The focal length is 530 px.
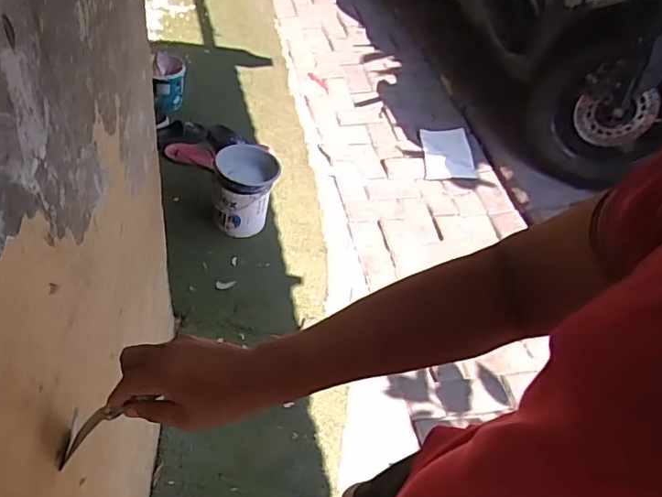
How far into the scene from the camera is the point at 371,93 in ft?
8.632

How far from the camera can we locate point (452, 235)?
210.8cm

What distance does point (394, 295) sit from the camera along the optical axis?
489 millimetres

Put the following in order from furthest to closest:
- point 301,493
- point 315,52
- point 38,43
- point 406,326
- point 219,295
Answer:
1. point 315,52
2. point 219,295
3. point 301,493
4. point 406,326
5. point 38,43

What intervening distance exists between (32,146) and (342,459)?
1261 millimetres

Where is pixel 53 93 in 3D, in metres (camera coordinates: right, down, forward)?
(-0.242, -0.136, 0.428)

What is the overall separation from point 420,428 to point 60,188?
1.324 meters

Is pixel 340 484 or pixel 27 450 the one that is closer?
pixel 27 450

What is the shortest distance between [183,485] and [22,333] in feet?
3.316

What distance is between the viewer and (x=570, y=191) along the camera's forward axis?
2271 mm

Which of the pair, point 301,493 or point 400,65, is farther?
point 400,65

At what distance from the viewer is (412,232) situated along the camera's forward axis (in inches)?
81.77

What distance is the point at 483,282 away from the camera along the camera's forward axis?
0.483 metres

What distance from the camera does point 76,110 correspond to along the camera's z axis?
1.637 ft

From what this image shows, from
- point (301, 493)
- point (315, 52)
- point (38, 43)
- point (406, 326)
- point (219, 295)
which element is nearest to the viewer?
point (38, 43)

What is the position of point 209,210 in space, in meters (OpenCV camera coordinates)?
(-0.452, -0.136, 1.879)

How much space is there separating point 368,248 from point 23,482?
62.73 inches

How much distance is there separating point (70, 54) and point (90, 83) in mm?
65

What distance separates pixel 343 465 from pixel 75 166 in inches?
46.34

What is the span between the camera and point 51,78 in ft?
1.393

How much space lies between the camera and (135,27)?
71.5 centimetres

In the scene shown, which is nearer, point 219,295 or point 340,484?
point 340,484

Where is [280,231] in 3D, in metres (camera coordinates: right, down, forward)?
(-0.193, -0.060, 1.888)
